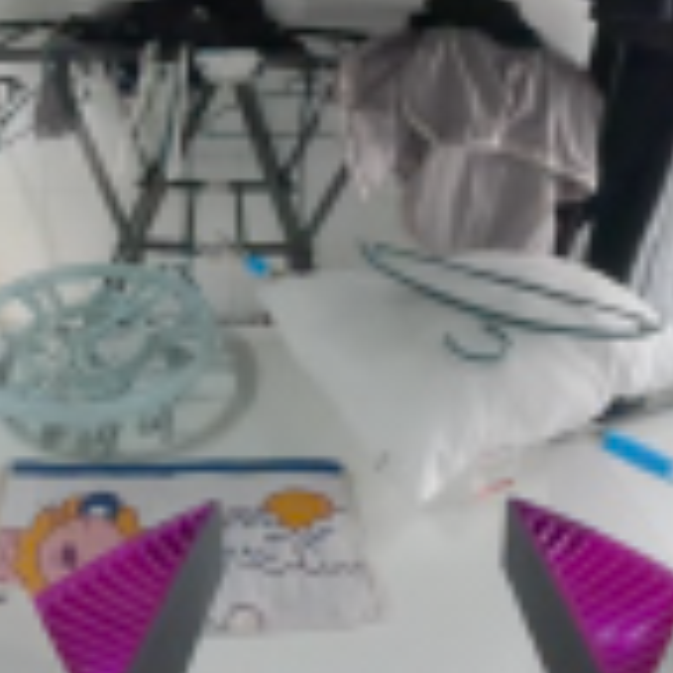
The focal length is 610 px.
Question: Could you estimate how far point (357,600) is from the camera?
Answer: about 48.8 cm

Question: Could you estimate how far point (586,225) is from the camera?
Answer: about 149.6 cm

Question: Could you estimate how far point (107,274) is from the camera?
Answer: about 78.4 cm

